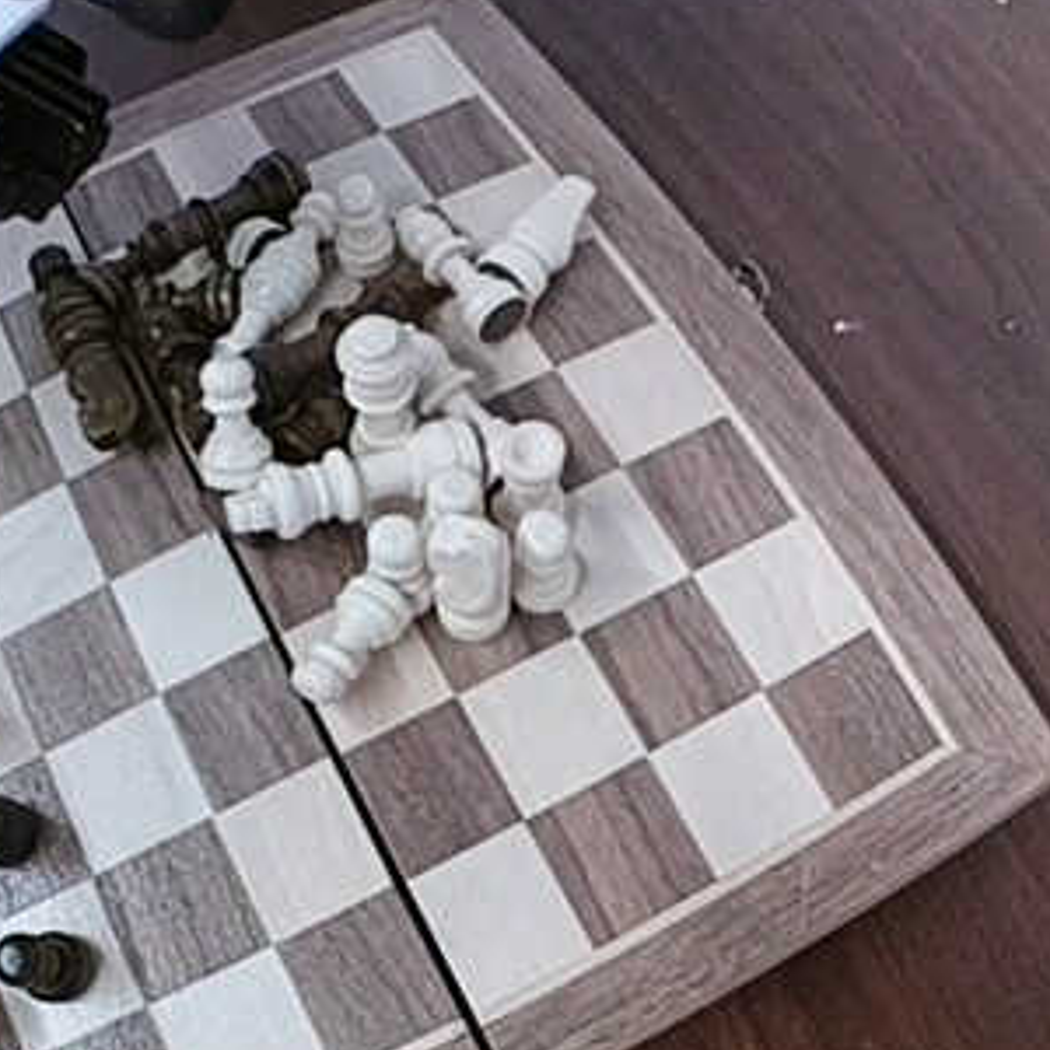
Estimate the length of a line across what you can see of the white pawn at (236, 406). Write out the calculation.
Physical size: about 2.8 cm
Opposite edges: (236, 358), (236, 488)
Apparent size = 488 - 358 = 130 px
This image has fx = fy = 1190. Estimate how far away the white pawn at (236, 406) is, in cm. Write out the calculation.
Depth = focal length * physical size / apparent size = 1190 * 2.8 / 130 = 25.6 cm
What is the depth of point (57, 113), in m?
0.189
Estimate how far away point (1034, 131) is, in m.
0.321
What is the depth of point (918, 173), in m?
0.319
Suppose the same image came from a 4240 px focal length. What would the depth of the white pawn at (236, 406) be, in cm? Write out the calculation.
Depth = focal length * physical size / apparent size = 4240 * 2.8 / 130 = 91.3 cm
